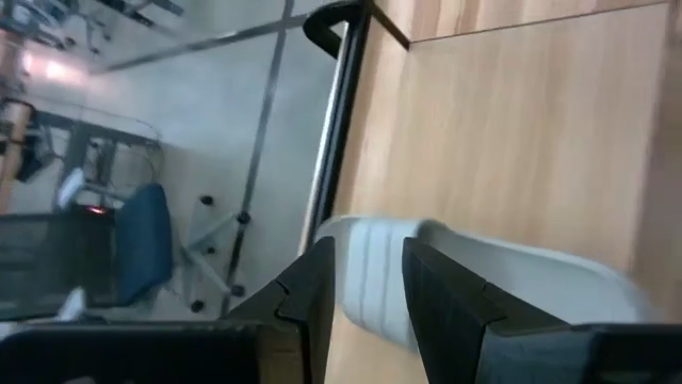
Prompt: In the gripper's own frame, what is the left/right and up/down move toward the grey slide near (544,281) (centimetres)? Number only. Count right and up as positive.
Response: (+12.5, -7.8)

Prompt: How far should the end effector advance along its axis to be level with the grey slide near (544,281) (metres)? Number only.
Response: 0.101

